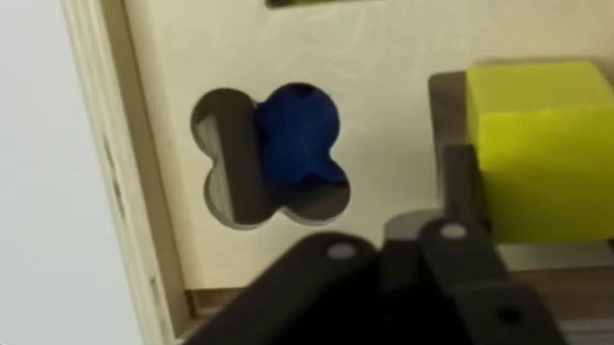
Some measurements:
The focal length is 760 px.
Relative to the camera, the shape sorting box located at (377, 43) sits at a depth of 18.1 cm.
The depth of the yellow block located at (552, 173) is 15.2 cm.
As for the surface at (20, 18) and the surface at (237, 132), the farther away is the surface at (20, 18).
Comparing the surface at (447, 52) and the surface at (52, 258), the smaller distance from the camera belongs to the surface at (447, 52).
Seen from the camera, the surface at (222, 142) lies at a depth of 22.5 cm.
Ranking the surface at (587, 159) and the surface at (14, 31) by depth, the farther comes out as the surface at (14, 31).
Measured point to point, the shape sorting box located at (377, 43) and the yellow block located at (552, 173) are 5.4 cm apart.
